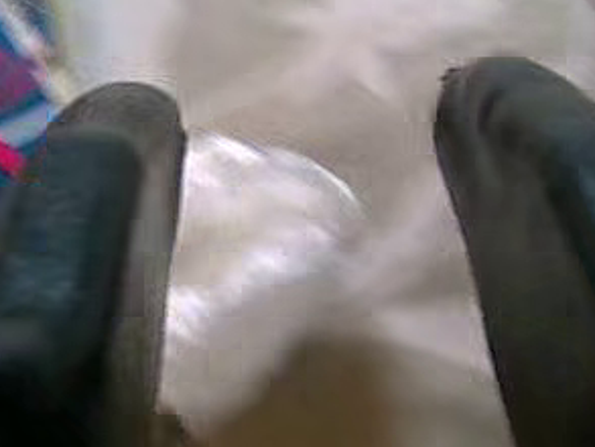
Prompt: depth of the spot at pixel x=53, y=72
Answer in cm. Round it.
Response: About 18 cm

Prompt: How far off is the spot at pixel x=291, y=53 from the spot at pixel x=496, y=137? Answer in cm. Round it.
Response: About 10 cm

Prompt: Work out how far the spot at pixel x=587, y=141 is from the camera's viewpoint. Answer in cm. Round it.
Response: About 7 cm

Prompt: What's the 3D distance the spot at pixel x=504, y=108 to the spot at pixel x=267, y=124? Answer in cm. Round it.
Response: About 9 cm

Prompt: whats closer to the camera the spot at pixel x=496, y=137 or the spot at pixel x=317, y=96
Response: The spot at pixel x=496, y=137

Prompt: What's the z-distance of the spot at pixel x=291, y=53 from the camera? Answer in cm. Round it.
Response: About 17 cm

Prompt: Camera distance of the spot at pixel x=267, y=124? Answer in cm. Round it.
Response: About 17 cm

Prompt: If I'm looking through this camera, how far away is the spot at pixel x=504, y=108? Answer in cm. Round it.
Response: About 8 cm

